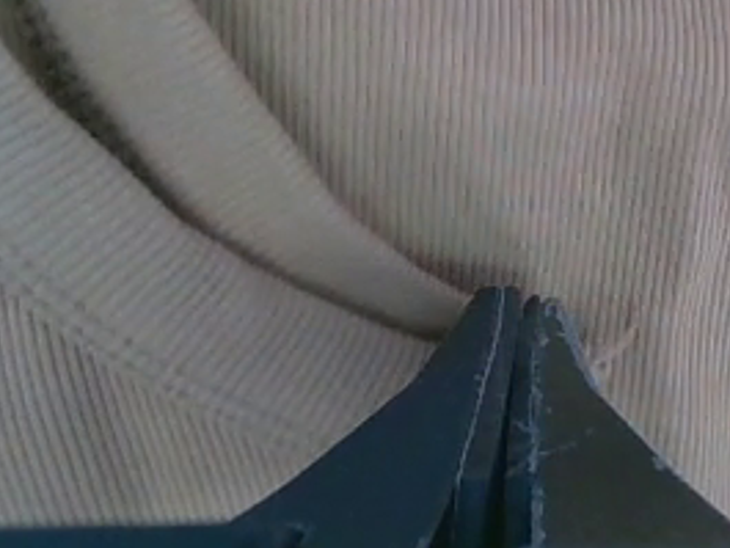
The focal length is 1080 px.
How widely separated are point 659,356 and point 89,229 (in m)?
0.08

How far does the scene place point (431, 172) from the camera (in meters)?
0.15

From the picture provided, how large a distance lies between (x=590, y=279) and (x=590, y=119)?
0.02 metres

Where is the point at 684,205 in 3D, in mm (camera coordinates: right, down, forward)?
(46, -10, 152)

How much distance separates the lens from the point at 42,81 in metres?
0.14

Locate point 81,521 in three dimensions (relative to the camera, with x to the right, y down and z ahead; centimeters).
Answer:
(-3.5, 3.1, 15.3)

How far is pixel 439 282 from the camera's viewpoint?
150mm

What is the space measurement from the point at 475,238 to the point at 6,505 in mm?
68

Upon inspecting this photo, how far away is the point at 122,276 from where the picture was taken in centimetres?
14.3

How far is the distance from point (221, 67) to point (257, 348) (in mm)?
37

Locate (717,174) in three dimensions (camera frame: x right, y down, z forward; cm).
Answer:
(5.1, -1.4, 15.1)

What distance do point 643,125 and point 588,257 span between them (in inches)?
0.81

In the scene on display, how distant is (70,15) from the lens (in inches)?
5.35

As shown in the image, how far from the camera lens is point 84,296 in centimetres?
14.3

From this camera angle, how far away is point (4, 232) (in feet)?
0.46

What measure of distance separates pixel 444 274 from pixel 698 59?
0.05 meters

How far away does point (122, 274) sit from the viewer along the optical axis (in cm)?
14.3

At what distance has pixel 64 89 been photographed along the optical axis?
14.1 centimetres
